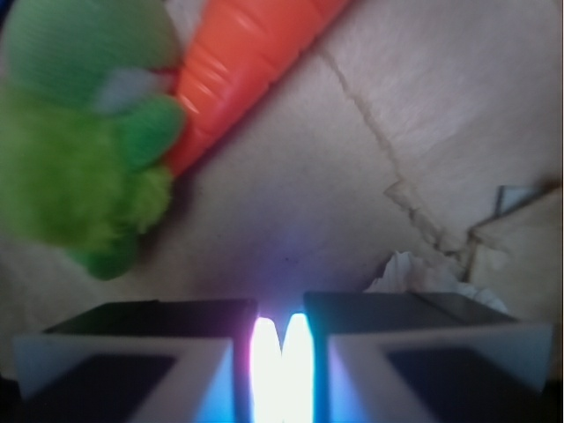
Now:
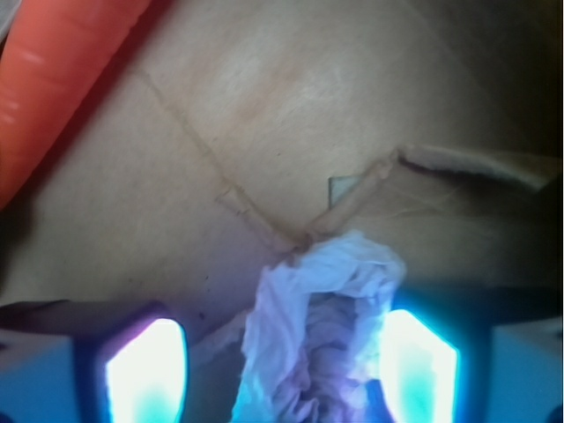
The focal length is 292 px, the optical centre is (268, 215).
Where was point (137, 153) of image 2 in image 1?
[312, 139]
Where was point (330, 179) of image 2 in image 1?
[502, 187]
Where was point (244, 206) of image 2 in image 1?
[413, 203]
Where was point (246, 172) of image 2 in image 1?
[421, 170]
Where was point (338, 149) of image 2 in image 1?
[514, 159]
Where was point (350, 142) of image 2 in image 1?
[525, 154]
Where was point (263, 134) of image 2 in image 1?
[444, 134]
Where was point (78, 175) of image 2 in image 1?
[245, 154]
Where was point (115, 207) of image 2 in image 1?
[280, 189]
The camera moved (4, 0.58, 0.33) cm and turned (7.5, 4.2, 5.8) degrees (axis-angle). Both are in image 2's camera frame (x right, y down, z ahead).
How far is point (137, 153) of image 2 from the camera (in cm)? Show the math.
Same point in image 1: (312, 139)
Lens distortion: small
With the camera's turn undone = (312, 139) rotated by (-7.5, -4.2, -5.8) degrees = (284, 176)
Disparity in x = 284 - 137 = 147 px
Pixels from centre = 284 - 268 = 16 px
Depth = (focal length * move right - pixels from centre * move ahead) / disparity = (292 * 4 - 16 * 0.33) / 147 = (1168 - 5.28) / 147 = 1162.72 / 147 = 7.9 cm
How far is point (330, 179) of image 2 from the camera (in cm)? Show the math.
Same point in image 1: (502, 187)
Lens distortion: too large to triangulate
Estimated depth ~ 7.5 cm
